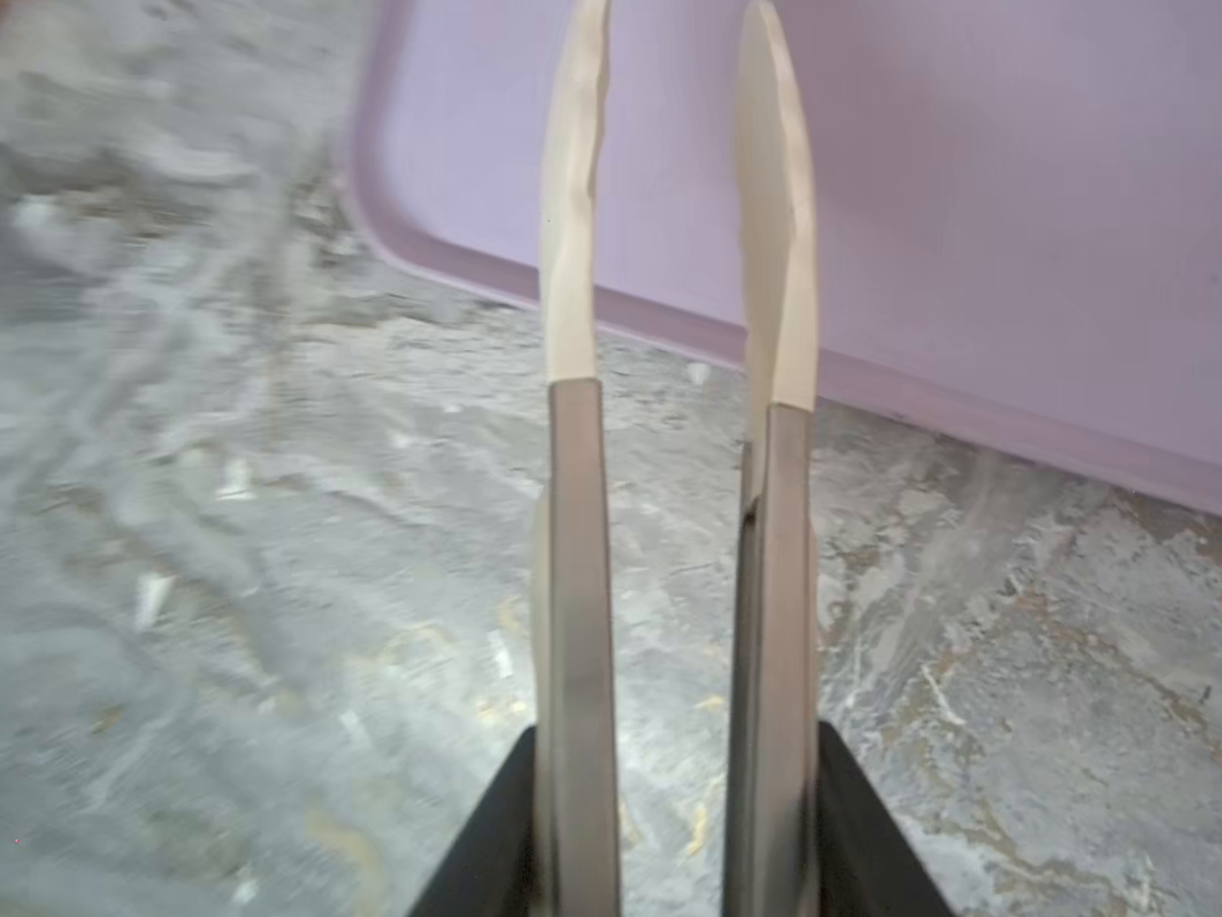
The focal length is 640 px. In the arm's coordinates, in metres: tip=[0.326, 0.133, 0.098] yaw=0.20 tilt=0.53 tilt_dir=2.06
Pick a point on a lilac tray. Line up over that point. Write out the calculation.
Lilac tray: pixel (1221, 89)
Spot straight below the gripper: (717, 767)
Error right in the image ≈ 0.116 m
Error up in the image ≈ 0.125 m
Image right, in the arm's axes = (cos(yaw), sin(yaw)) = (cos(0.20), sin(0.20)) = (0.980, 0.199)
Image up, in the arm's axes = (-sin(yaw), cos(yaw)) = (-0.199, 0.980)
Move = error right × image right + error up × image up = 0.116 × (0.980, 0.199) + 0.125 × (-0.199, 0.980) = (0.089, 0.146) m
New position = tip + move = (0.326, 0.133) + (0.089, 0.146) = (0.415, 0.279) m
Length of the move = √(0.089² + 0.146²) = 0.171 m
Lined up before the move (within 0.02 m)? 0.171 ≥ 0.02, so no
